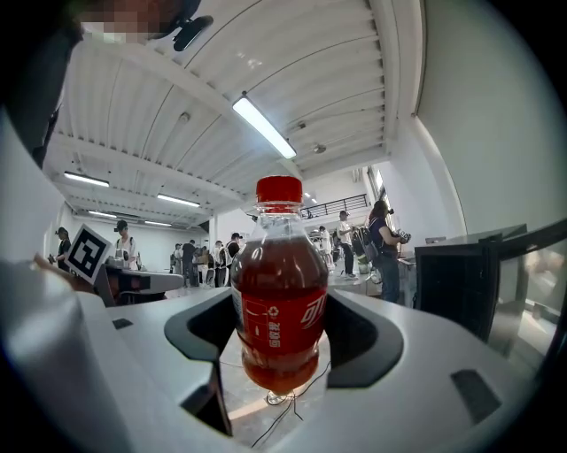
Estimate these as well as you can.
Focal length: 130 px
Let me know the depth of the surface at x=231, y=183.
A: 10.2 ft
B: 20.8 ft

A

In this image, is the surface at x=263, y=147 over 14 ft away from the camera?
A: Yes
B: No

B

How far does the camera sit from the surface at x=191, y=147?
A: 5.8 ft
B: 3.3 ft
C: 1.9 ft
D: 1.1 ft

A

